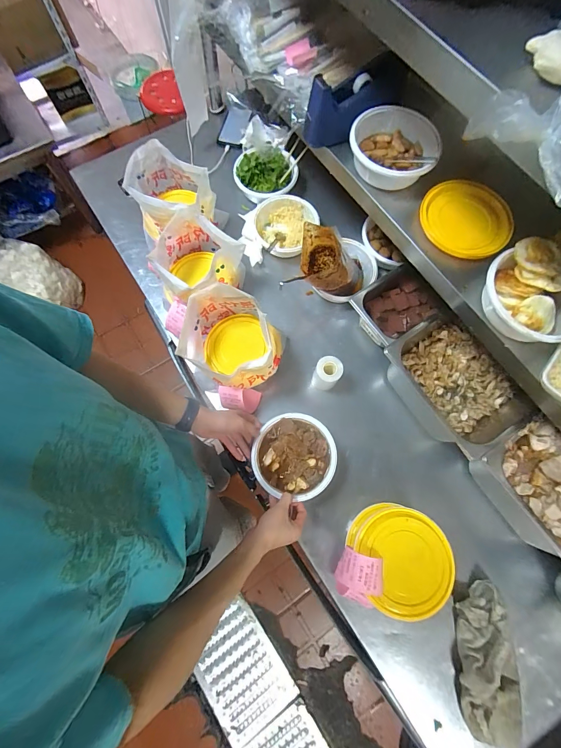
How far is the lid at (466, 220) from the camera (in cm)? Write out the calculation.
Endpoints: (419, 220), (514, 220)
Physical size ≈ 17.8 cm
Apparent size = 514 - 419 = 95 px
Focal length ≈ 330 px
Depth = focal length × physical size / apparent size = 330 × 17.8 / 95 = 61.8 cm
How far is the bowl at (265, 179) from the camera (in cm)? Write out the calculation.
Endpoints: (232, 176), (298, 176)
Physical size ≈ 18.3 cm
Apparent size = 298 - 232 = 66 px
Depth = focal length × physical size / apparent size = 330 × 18.3 / 66 = 91.5 cm
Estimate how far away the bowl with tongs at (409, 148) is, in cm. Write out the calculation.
Endpoints: (349, 144), (442, 144)
Physical size ≈ 18.2 cm
Apparent size = 442 - 349 = 93 px
Depth = focal length × physical size / apparent size = 330 × 18.2 / 93 = 64.6 cm
